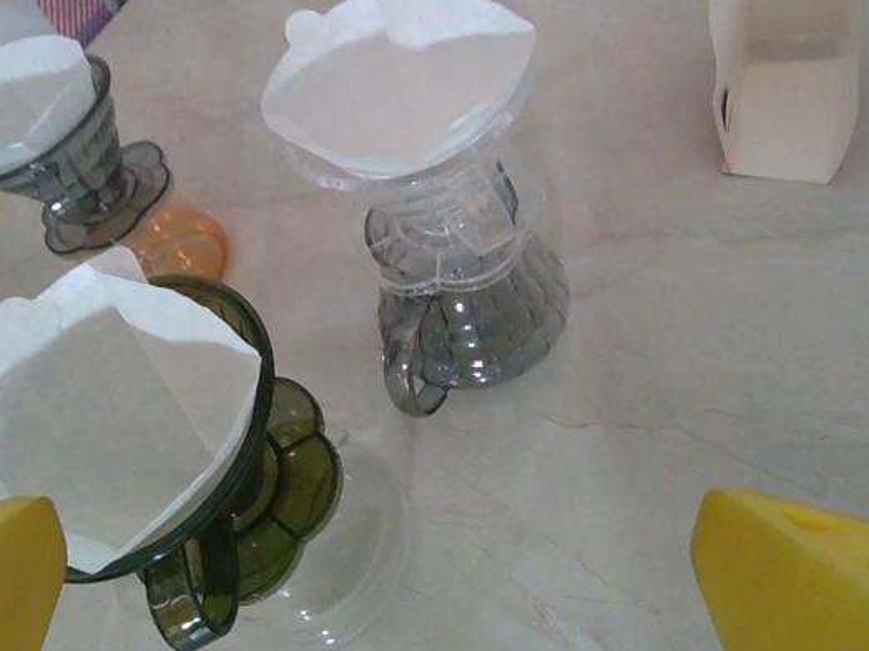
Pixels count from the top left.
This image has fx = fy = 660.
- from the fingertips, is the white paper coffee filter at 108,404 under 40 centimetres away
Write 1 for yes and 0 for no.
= 1
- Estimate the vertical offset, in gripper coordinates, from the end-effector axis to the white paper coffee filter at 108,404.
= down: 7.5 centimetres
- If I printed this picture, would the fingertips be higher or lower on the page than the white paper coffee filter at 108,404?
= lower
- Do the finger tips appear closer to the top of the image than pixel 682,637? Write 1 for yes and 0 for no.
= 1
